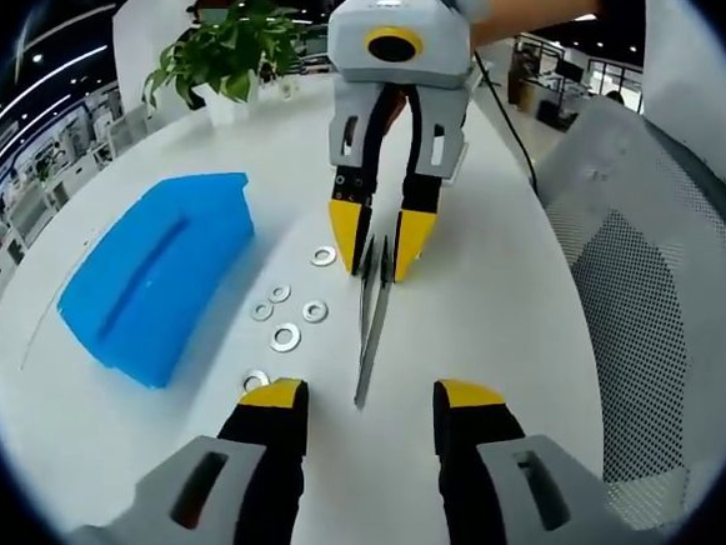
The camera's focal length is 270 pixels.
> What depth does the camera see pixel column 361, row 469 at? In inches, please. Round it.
Around 4 in
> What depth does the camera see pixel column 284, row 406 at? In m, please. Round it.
Around 0.09 m
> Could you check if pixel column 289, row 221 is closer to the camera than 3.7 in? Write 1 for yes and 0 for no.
0
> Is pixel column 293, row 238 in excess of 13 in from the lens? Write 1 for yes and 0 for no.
0
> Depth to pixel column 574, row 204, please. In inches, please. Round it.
Around 9 in
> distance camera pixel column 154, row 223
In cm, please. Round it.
Around 20 cm
